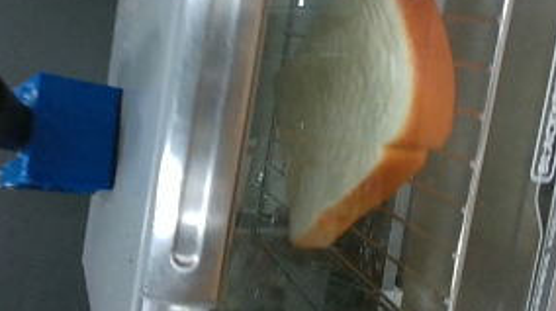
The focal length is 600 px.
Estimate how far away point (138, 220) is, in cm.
22.7
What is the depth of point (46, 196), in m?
0.576
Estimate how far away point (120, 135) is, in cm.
28.5
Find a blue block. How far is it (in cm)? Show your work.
Location: (71, 153)
Edges: (54, 190), (69, 80)
Apparent size = sqrt((69 - 54)^2 + (190 - 80)^2) = 111 px
Real size: about 5.0 cm
Depth = focal length * real size / apparent size = 600 * 5.0 / 111 = 27.0 cm
